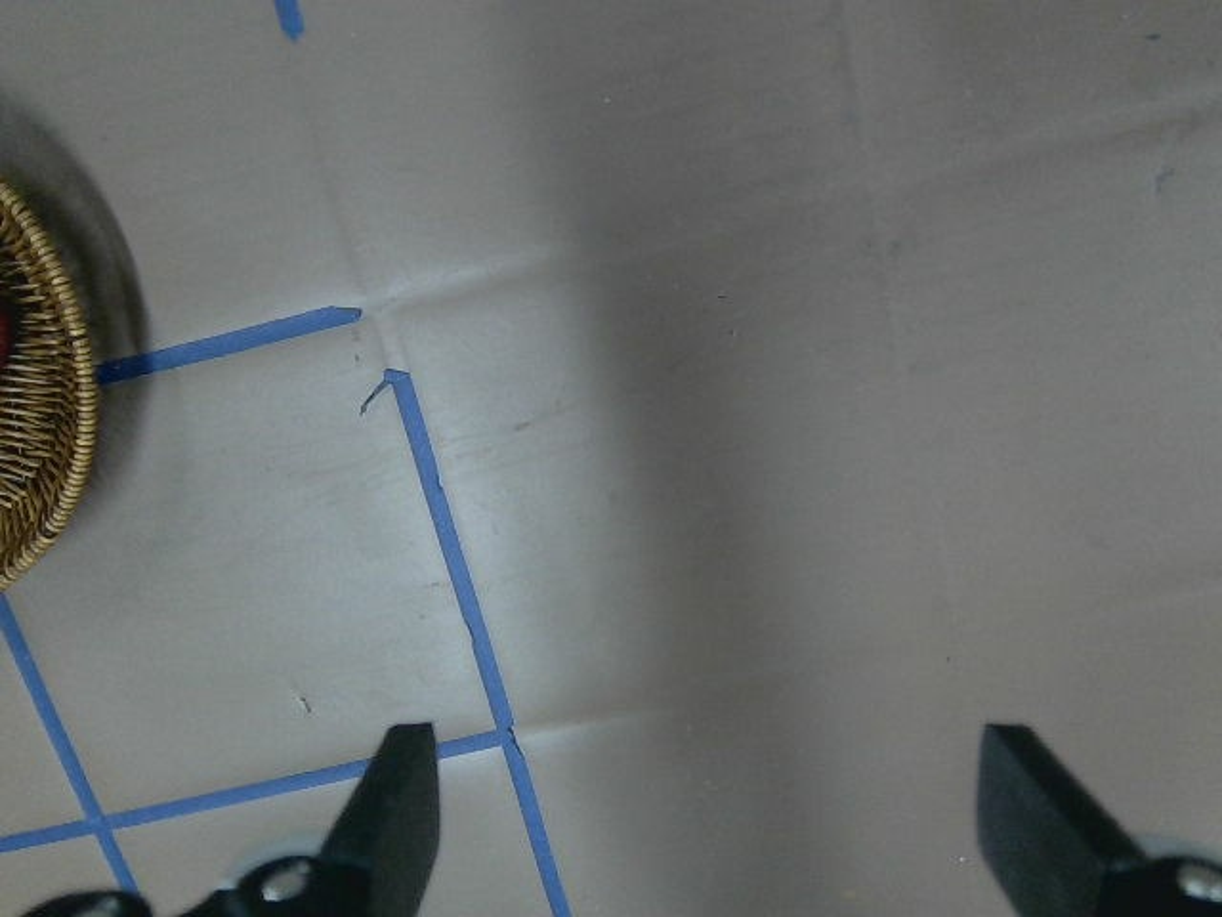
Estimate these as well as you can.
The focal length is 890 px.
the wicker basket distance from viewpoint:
42.0 cm.
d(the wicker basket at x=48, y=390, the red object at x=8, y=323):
3.5 cm.
